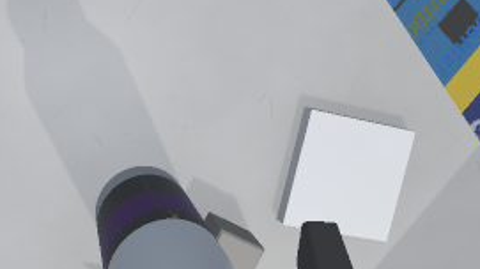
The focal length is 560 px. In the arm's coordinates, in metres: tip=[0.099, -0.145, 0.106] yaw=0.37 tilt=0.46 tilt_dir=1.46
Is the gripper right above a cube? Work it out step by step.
Cube: at (236, 248)
Going straight down, the gripper lands at: (97, 111)
Error right in the picture: about 0.063 m
Error up in the picture: about -0.063 m
Picture right, in the arm's axes = (cos(yaw), sin(yaw)) = (cos(0.37), sin(0.37)) = (0.932, 0.362)
Picture up, in the arm's axes = (-sin(yaw), cos(yaw)) = (-0.362, 0.932)
Move = error right * picture right + error up * picture up = 0.063 * (0.932, 0.362) + (-0.063) * (-0.362, 0.932) = (0.082, -0.036) m
Goal = tip + move = (0.099, -0.145) + (0.082, -0.036) = (0.181, -0.181) m
Length of the move = sqrt(0.082^2 + (-0.036)^2) = 0.090 m
Lined up (within 0.02 m)? 0.090 >= 0.02, so no
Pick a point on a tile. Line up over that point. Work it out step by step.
Tile: at (346, 174)
Going straight down, the gripper lands at: (97, 111)
Error right in the picture: about 0.126 m
Error up in the picture: about -0.035 m
Picture right, in the arm's axes = (cos(yaw), sin(yaw)) = (cos(0.37), sin(0.37)) = (0.932, 0.362)
Picture up, in the arm's axes = (-sin(yaw), cos(yaw)) = (-0.362, 0.932)
Move = error right * picture right + error up * picture up = 0.126 * (0.932, 0.362) + (-0.035) * (-0.362, 0.932) = (0.130, 0.013) m
Goal = tip + move = (0.099, -0.145) + (0.130, 0.013) = (0.229, -0.132) m
Length of the move = sqrt(0.130^2 + 0.013^2) = 0.131 m
Lined up before the move (within 0.02 m)? 0.131 >= 0.02, so no
